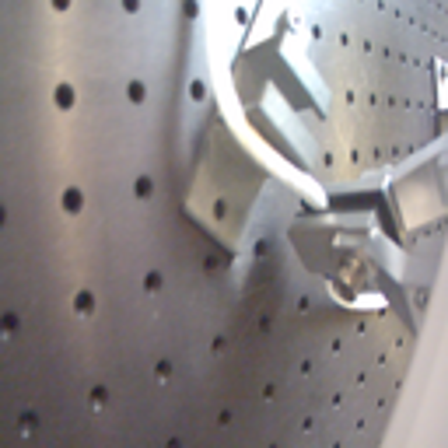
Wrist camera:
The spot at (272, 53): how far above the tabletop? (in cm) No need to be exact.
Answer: about 2 centimeters
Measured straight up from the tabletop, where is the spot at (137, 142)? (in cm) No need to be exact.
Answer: about 0 centimeters
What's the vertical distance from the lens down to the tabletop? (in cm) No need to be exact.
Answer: about 11 centimeters
